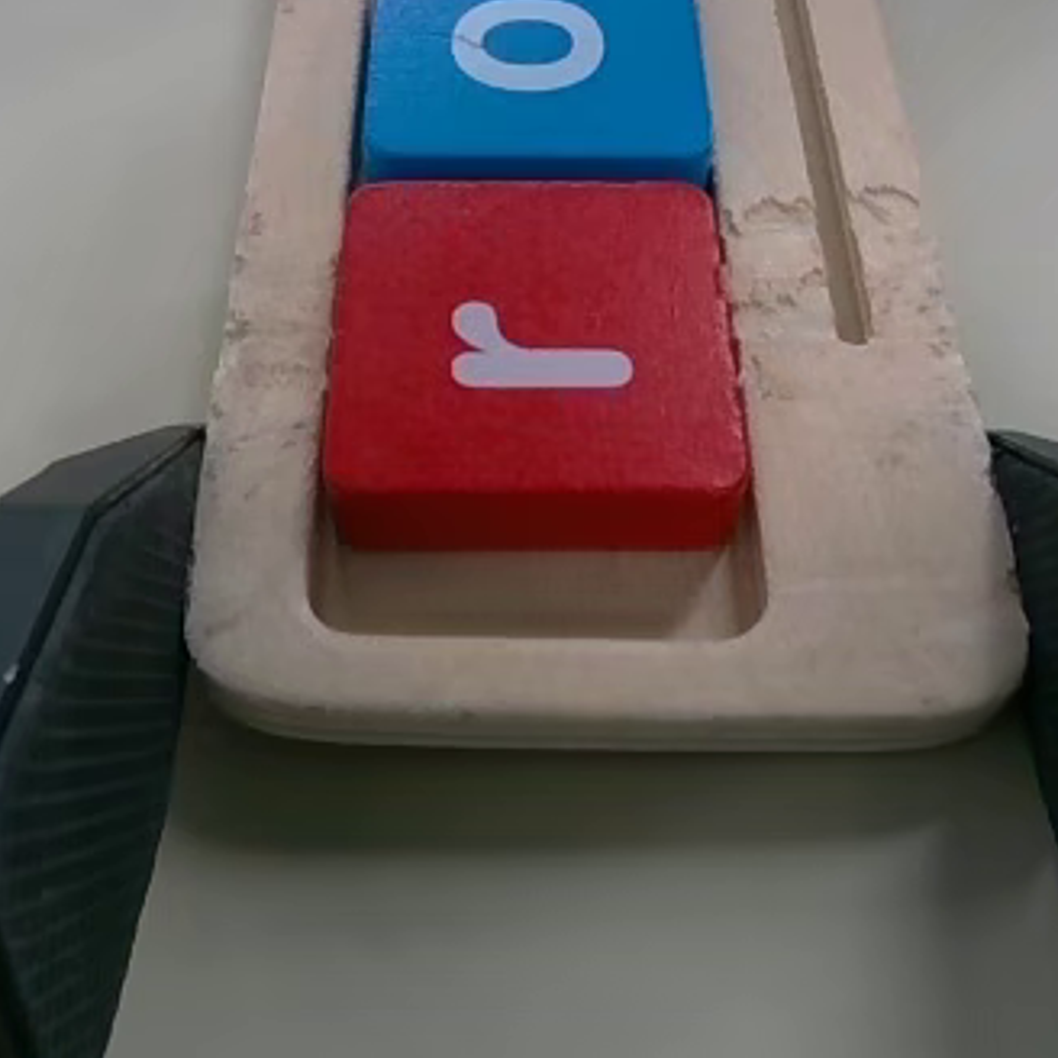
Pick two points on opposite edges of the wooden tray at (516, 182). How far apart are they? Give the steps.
Actual span ≈ 6.3 cm
Edges: (249, 182), (917, 182)
Apparent span = 917 - 249 = 668 px
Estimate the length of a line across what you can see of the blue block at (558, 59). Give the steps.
Actual span ≈ 3.2 cm
Edges: (369, 58), (702, 61)
Apparent span = sqrt((702 - 369)^2 + (61 - 58)^2) = 333 px
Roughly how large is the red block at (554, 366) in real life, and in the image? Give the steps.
Actual span ≈ 3.2 cm
Edges: (330, 366), (733, 366)
Apparent span = 733 - 330 = 403 px
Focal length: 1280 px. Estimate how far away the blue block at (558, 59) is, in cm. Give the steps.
Distance from the camera = focal length * actual span / apparent span = 1280 * 3.2 / 333 = 12.3 cm
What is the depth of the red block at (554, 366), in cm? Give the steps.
Distance from the camera = focal length * actual span / apparent span = 1280 * 3.2 / 403 = 10.2 cm
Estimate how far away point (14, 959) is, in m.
0.061
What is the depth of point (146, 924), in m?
0.087
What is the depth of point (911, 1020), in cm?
8.7
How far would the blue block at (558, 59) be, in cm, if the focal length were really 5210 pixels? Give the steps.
Distance from the camera = focal length * actual span / apparent span = 5210 * 3.2 / 333 = 50.1 cm
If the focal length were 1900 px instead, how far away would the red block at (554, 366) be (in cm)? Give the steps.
Distance from the camera = focal length * actual span / apparent span = 1900 * 3.2 / 403 = 15.1 cm
